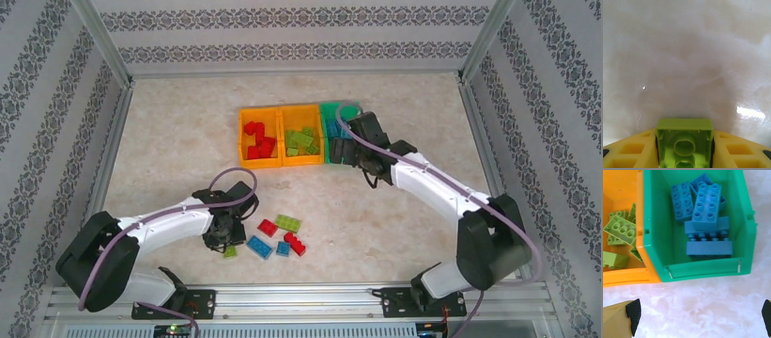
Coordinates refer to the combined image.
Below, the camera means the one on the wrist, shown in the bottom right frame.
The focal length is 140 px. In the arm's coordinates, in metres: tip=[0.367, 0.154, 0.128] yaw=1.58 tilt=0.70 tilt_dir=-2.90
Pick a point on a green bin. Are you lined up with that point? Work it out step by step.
Green bin: pixel (703, 269)
Going straight down, the gripper lands at: (715, 296)
Error right in the image ≈ -0.010 m
Error up in the image ≈ 0.036 m
Image right, in the arm's axes = (cos(yaw), sin(yaw)) = (cos(1.58), sin(1.58)) = (-0.009, 1.000)
Image up, in the arm's axes = (-sin(yaw), cos(yaw)) = (-1.000, -0.009)
Move = error right * image right + error up * image up = -0.010 * (-0.009, 1.000) + 0.036 * (-1.000, -0.009) = (-0.036, -0.010) m
Goal = tip + move = (0.367, 0.154) + (-0.036, -0.010) = (0.331, 0.144) m
Length of the move = sqrt((-0.036)^2 + (-0.010)^2) = 0.037 m
Lined up (within 0.02 m)? 0.037 >= 0.02, so no
